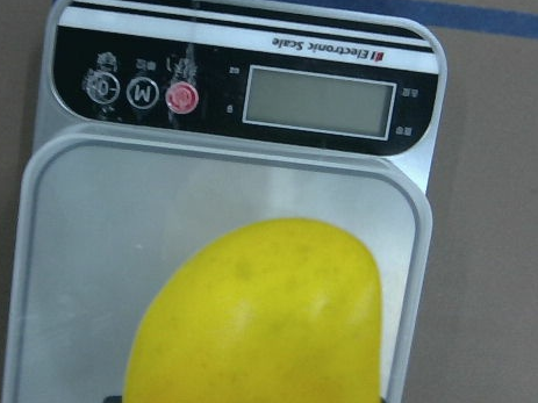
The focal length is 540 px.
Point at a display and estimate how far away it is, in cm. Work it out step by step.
Location: (289, 99)
Opposite edges: (248, 94), (391, 111)
Size in pixels = sqrt((391 - 248)^2 + (111 - 94)^2) = 144 px
Physical size: about 5.4 cm
Distance = focal length * physical size / size in pixels = 540 * 5.4 / 144 = 20.2 cm
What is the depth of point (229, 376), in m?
0.147
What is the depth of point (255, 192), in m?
0.190
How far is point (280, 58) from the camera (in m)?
0.198
